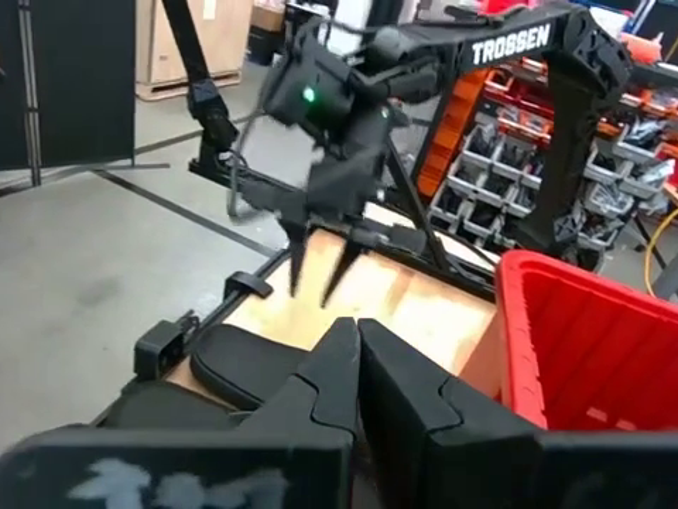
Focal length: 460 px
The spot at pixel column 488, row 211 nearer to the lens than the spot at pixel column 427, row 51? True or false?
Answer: False
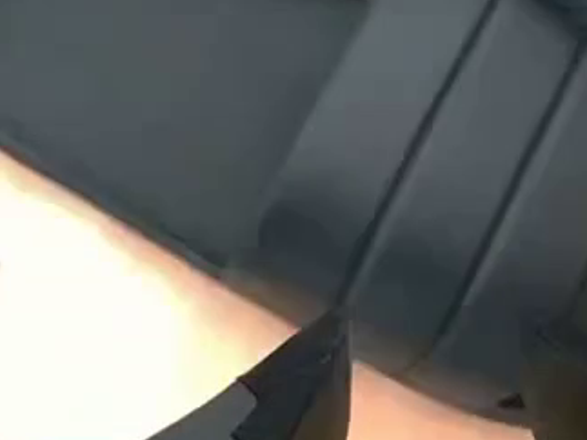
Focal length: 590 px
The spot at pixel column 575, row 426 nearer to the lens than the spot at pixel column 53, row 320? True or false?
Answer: True
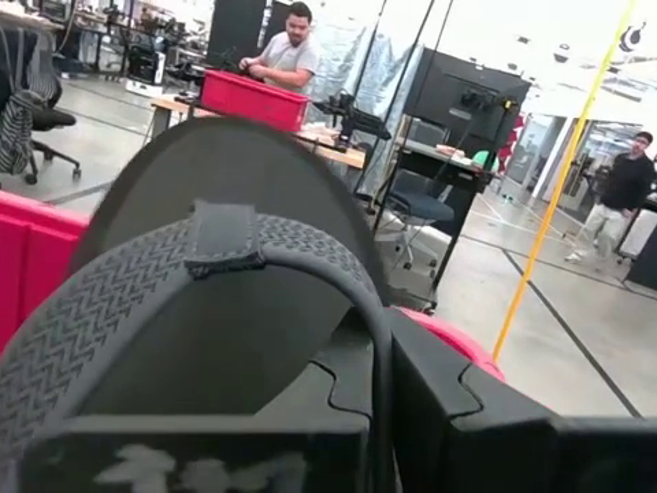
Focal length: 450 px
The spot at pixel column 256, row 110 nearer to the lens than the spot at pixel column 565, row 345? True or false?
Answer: True
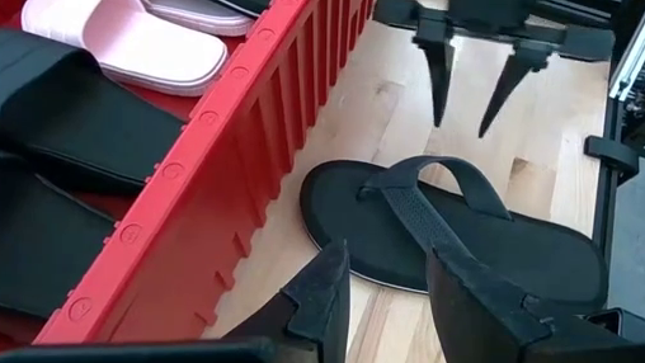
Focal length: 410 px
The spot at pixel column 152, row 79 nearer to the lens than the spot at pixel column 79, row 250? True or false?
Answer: False
